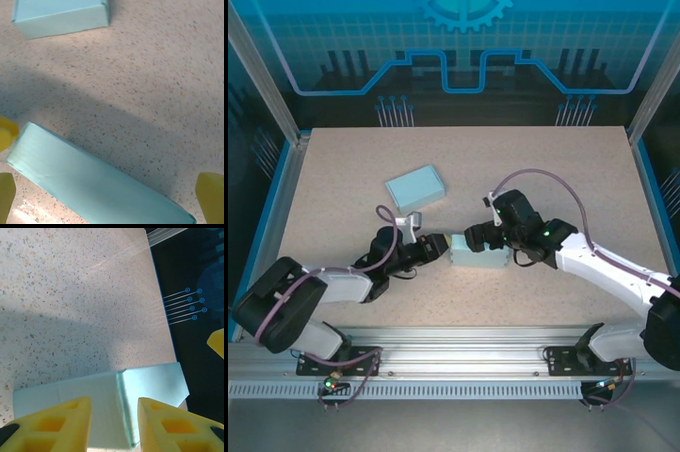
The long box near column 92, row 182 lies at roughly 0.14 m from the camera.
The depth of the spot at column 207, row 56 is 0.27 m.
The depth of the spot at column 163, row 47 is 0.28 m.
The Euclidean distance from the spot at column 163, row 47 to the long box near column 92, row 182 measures 0.23 m.
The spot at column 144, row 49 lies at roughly 0.28 m from the camera.
